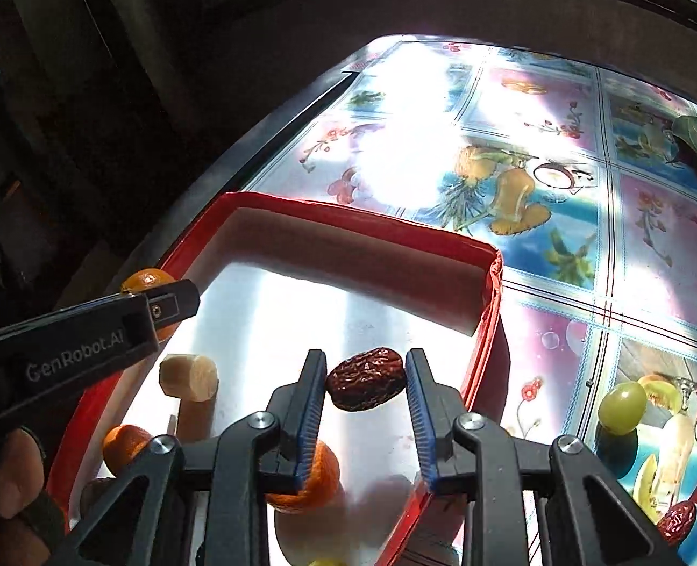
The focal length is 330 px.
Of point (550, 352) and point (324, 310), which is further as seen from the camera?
point (324, 310)

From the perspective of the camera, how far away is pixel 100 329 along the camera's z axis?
64 mm

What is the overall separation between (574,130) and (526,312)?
20.1cm

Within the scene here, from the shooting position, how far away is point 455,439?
7.3cm

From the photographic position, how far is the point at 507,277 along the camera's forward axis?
17.1 centimetres

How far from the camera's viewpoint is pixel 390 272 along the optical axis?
18.7 centimetres

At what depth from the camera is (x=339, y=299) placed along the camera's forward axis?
188 mm

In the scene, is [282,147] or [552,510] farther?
[282,147]

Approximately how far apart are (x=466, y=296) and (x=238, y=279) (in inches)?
5.76

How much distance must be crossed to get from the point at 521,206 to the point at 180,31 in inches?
74.81

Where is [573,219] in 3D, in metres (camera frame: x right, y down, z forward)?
(0.147, -0.041, 0.178)

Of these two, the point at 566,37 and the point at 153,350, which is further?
the point at 566,37

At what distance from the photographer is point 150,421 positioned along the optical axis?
17.1 cm

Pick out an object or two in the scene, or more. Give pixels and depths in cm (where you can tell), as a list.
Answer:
- fruit-print tablecloth (663, 245)
- tray (490, 288): 14.2 cm
- dark red date (365, 379): 11.0 cm

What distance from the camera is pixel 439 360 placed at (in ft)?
0.503

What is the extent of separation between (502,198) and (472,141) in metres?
0.072

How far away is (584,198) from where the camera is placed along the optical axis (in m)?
0.185

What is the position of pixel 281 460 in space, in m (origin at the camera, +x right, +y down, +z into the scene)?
(-0.016, 0.042, 0.069)
